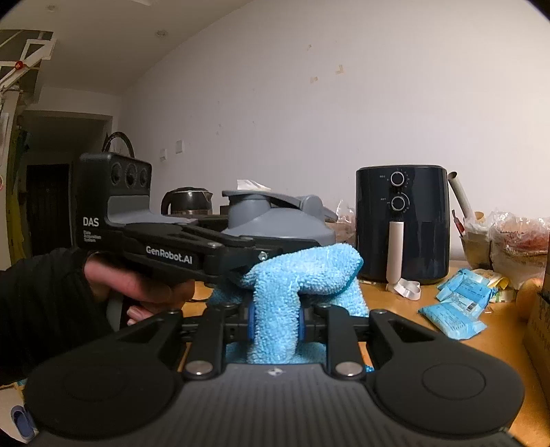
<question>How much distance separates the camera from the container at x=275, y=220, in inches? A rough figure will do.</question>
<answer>7 in</answer>
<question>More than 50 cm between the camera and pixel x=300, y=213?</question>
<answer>No</answer>
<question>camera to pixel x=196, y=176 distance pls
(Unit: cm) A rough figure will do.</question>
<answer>160 cm</answer>
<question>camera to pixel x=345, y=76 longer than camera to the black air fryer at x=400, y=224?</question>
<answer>Yes</answer>
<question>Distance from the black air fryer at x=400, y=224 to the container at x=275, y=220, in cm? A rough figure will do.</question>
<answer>42 cm</answer>
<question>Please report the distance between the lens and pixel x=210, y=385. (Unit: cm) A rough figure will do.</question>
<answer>5 cm</answer>
